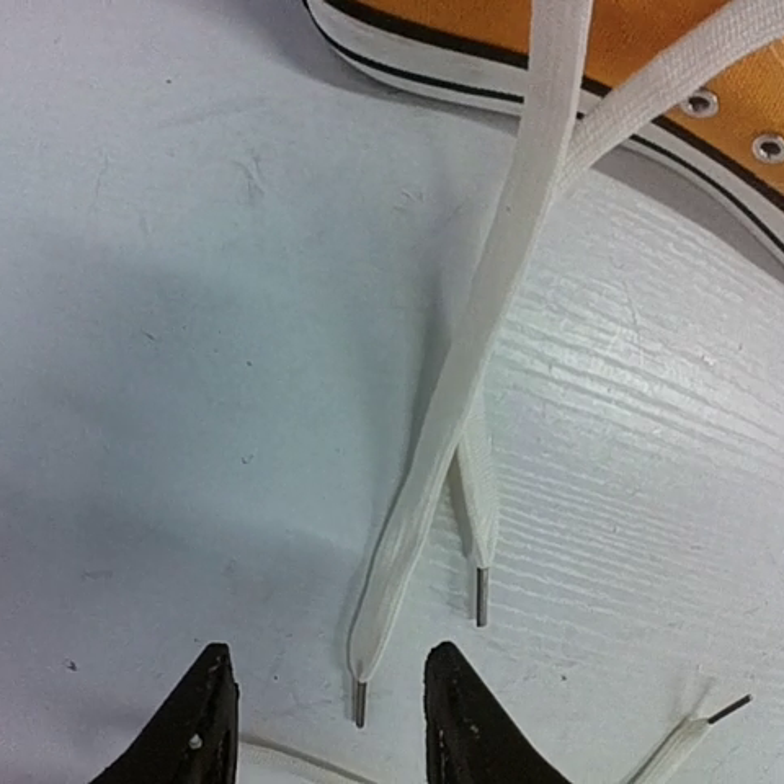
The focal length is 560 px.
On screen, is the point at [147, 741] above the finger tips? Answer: No.
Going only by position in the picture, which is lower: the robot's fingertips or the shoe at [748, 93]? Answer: The robot's fingertips.
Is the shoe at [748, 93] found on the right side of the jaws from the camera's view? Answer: yes
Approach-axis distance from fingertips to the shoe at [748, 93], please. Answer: 3.2cm forward.
